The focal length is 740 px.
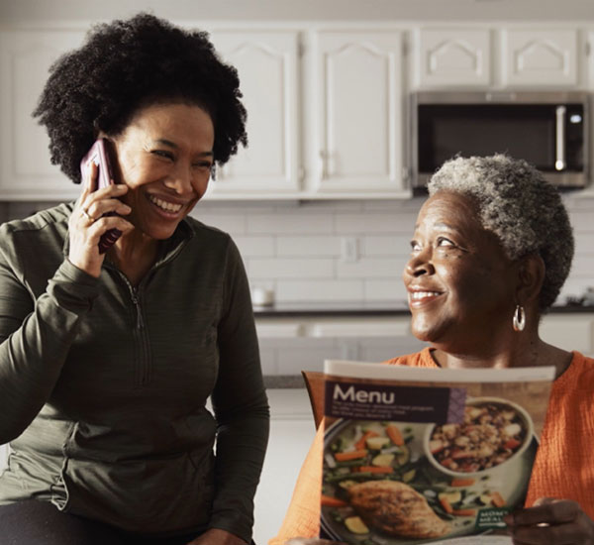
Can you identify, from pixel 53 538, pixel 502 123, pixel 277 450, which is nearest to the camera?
pixel 53 538

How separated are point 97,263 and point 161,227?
0.13m

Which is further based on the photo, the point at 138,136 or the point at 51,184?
the point at 51,184

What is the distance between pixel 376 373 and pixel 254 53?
10.6 feet

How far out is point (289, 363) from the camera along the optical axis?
1.77 meters

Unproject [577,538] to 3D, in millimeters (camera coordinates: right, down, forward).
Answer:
(308, 291, 811)

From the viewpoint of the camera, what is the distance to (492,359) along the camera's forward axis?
1083 mm

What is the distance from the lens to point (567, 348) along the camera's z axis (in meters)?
3.48

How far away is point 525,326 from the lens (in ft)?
3.57

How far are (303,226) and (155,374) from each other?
2942 mm

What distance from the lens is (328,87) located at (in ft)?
12.2

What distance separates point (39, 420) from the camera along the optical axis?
44.5 inches

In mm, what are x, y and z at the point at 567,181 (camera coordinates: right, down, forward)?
(1330, -445, 3633)

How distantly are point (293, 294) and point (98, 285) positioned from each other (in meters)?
2.98

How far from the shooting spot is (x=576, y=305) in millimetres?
3484

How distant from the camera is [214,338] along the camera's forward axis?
4.02 ft

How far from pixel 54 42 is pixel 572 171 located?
2.63 metres

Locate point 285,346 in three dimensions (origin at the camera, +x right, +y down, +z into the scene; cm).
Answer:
(-4, 25, 247)

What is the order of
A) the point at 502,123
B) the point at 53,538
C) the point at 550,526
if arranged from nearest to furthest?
the point at 550,526, the point at 53,538, the point at 502,123

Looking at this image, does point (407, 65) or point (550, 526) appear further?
point (407, 65)

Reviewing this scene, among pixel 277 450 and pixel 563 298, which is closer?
pixel 277 450

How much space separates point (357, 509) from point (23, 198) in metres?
3.32

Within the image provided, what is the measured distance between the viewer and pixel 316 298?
13.3 ft
